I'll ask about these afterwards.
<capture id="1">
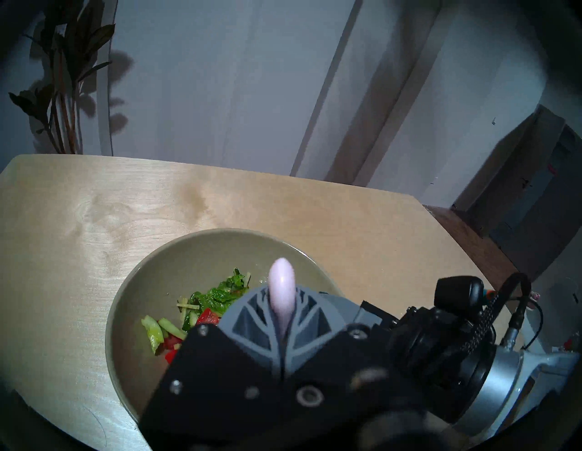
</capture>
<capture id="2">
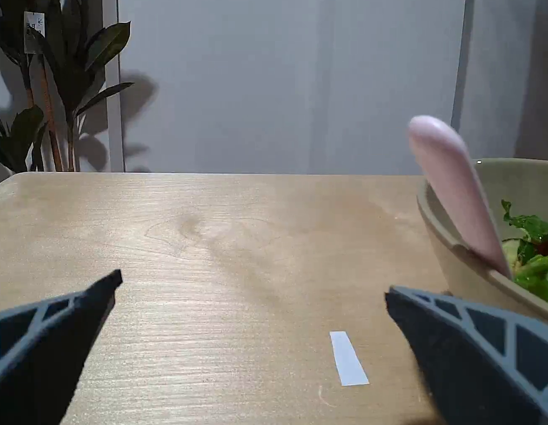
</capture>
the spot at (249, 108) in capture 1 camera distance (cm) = 150.1
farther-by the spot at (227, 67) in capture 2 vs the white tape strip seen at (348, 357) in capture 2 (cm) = 144.9
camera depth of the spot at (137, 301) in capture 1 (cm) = 18.9
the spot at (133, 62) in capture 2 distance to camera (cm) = 165.1
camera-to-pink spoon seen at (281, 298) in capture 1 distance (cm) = 10.5
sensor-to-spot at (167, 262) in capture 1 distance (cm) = 22.6
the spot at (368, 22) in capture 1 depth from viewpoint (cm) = 137.6
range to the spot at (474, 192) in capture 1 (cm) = 321.2
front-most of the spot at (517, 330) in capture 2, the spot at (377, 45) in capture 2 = spot at (517, 330) in capture 2
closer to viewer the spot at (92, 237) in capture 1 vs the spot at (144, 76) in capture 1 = spot at (92, 237) in capture 1
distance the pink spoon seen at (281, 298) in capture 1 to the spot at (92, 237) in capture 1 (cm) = 32.1
